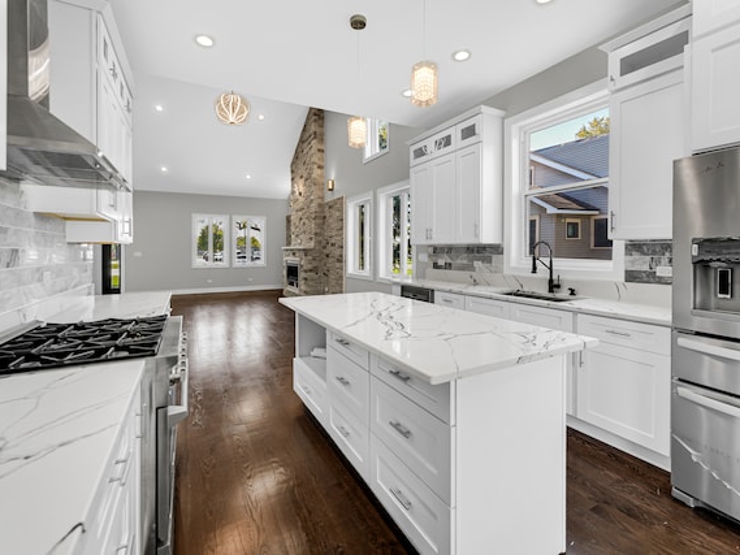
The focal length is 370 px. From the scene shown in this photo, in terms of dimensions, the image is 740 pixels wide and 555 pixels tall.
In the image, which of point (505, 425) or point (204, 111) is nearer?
point (505, 425)

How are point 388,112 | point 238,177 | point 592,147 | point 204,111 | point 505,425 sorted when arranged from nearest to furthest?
point 505,425
point 592,147
point 388,112
point 204,111
point 238,177

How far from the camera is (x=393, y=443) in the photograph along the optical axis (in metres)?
1.53

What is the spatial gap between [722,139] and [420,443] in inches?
77.2

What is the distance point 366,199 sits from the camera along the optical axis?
246 inches

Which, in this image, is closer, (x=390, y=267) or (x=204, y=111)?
(x=390, y=267)

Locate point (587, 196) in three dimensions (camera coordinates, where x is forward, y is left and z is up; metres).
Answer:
(3.15, -1.86, 0.69)

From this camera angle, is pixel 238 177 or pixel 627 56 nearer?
pixel 627 56

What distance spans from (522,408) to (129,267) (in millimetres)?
10736

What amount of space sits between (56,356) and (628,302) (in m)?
3.25

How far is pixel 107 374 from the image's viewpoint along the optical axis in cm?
108

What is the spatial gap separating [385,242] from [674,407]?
4537 mm

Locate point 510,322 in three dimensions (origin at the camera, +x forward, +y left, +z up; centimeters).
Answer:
(182, -70, -23)

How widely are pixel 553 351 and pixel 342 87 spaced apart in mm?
3376

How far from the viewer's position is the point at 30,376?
1053 mm

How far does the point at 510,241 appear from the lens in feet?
12.1

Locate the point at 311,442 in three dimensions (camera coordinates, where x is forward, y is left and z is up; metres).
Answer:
(2.38, 0.38, -1.07)

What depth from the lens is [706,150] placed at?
5.84 ft

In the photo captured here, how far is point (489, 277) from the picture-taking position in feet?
12.9

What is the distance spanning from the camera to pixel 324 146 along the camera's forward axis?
25.7 ft

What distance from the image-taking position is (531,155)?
360 centimetres

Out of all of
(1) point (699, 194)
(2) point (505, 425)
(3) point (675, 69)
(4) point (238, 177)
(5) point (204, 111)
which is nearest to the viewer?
(2) point (505, 425)

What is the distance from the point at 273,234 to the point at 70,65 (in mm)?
9326
